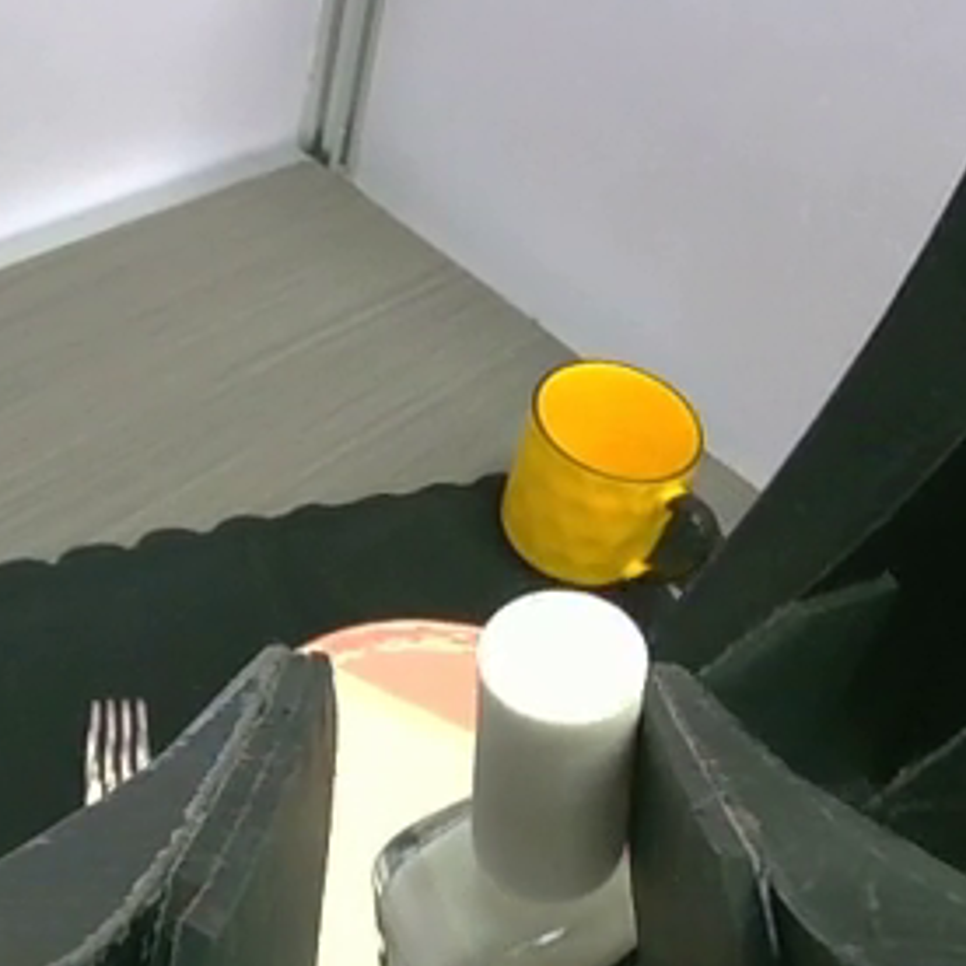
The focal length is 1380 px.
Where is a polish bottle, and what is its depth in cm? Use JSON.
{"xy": [509, 908], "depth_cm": 14.3}
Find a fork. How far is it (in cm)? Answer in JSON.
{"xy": [120, 729], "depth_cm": 58.7}
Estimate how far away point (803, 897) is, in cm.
8.1
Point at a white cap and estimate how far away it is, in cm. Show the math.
Location: (561, 659)
Edge pixels: (477, 743), (630, 750)
Span in the image = √((630 - 477)² + (750 - 743)²) = 153 px
Actual span ≈ 1.4 cm
Depth = focal length · actual span / span in the image = 1380 · 1.4 / 153 = 12.6 cm
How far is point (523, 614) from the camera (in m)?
0.128
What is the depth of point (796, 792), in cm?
10.2
